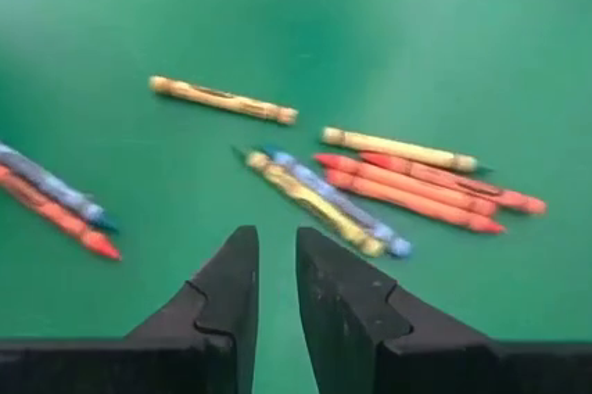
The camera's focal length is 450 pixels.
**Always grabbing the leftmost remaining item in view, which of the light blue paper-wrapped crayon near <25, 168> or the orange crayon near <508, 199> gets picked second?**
The orange crayon.

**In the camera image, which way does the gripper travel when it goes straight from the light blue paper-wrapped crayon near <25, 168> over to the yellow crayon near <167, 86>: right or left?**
Right.

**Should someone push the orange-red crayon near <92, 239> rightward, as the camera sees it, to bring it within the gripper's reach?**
Yes.

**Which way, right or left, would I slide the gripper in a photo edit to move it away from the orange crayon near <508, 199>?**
Left.

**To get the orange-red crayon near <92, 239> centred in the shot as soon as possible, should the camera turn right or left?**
Left.

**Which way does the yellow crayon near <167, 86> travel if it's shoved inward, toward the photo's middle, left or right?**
Right.

